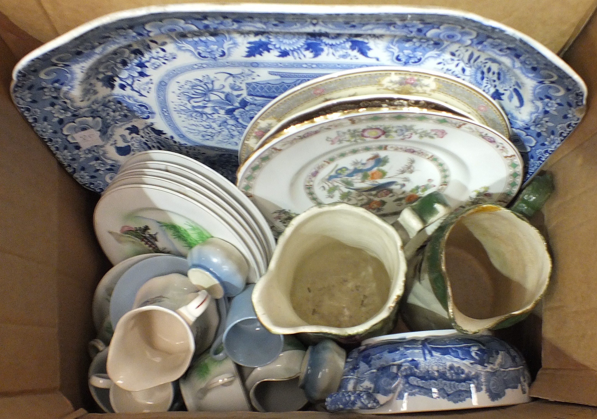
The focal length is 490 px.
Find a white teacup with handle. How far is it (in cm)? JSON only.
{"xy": [160, 333], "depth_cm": 44.6}
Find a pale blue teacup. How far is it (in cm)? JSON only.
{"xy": [246, 335], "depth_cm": 45.0}
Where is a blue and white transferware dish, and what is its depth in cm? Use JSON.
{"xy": [262, 63], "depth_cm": 35.3}
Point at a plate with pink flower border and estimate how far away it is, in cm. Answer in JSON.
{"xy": [380, 163], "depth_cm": 41.0}
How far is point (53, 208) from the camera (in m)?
0.43
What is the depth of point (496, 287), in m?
0.46
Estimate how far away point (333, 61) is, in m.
0.35
